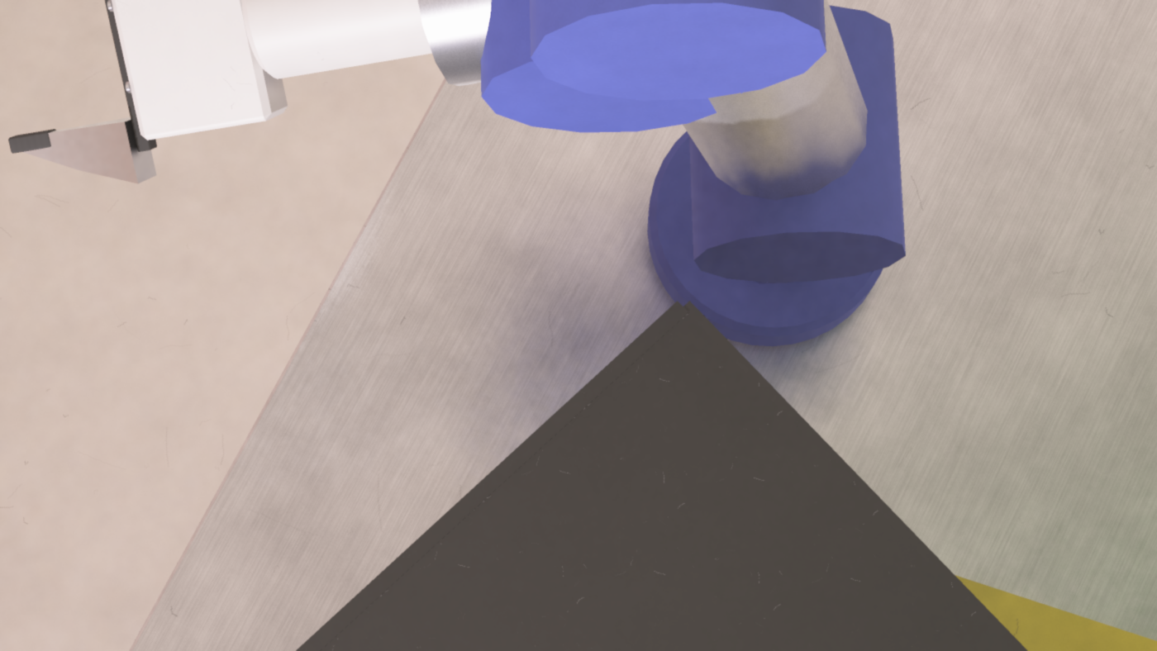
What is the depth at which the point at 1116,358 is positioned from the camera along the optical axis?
3.936 feet

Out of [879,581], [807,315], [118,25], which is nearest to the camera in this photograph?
[879,581]

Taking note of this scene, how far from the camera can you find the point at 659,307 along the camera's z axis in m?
1.206

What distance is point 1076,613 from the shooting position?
1.170m

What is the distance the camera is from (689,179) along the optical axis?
1.185 meters

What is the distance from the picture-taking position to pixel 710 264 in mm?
1056

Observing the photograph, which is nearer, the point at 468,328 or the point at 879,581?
the point at 879,581

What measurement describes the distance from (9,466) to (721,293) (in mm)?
848

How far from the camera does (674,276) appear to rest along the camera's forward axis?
3.852 feet

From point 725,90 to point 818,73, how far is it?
10.4cm

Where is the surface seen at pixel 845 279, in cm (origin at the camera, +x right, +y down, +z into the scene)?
(14.5, -2.5, 117.3)

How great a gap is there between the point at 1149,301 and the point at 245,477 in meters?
0.511

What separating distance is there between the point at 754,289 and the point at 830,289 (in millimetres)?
42

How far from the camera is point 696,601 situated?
80.8 cm

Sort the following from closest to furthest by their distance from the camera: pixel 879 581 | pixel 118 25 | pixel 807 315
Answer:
pixel 879 581
pixel 118 25
pixel 807 315

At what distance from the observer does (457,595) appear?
808 millimetres

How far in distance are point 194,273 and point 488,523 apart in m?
1.071

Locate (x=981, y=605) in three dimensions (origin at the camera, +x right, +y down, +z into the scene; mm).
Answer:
(150, 104, 808)

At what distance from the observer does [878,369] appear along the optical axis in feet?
3.932

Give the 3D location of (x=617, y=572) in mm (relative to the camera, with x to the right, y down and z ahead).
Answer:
(15, 93, 810)

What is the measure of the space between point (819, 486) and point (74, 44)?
1.226 metres
